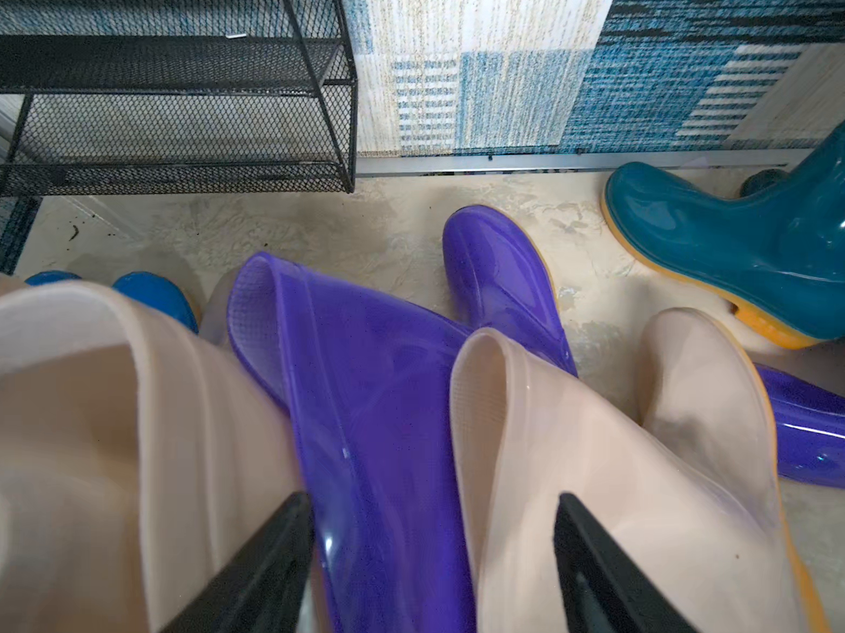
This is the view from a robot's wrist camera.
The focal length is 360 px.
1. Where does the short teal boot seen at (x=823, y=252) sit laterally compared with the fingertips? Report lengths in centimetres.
For the short teal boot seen at (x=823, y=252): 30.5cm to the right.
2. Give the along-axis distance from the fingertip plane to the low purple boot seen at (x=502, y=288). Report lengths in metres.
It's 0.208m.
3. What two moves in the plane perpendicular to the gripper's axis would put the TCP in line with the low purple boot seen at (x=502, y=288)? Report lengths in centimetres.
To center the low purple boot seen at (x=502, y=288) on the tool axis, the gripper moves 5.4cm to the right and 3.2cm down.
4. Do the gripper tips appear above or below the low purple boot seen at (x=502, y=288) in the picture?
The gripper tips appear below the low purple boot seen at (x=502, y=288) in the picture.
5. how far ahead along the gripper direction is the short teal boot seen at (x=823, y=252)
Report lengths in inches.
Around 8.3in to go.
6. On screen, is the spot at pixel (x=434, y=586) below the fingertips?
Yes.
